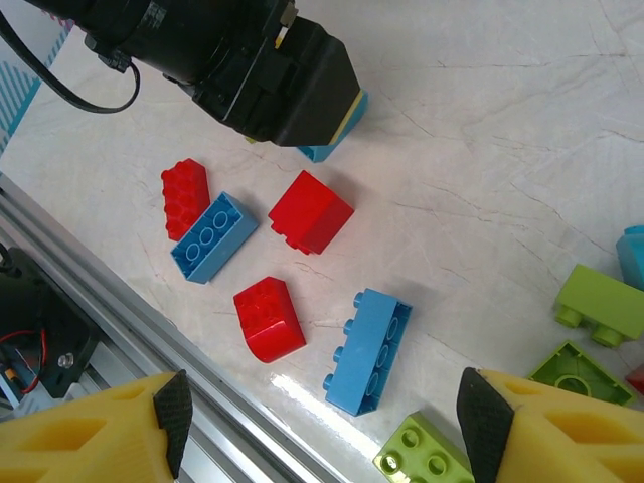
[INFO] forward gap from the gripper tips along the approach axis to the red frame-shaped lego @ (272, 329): 13 centimetres
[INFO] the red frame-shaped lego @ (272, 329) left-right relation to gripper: Left
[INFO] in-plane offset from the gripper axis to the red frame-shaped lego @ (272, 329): Left 3 centimetres, down 9 centimetres
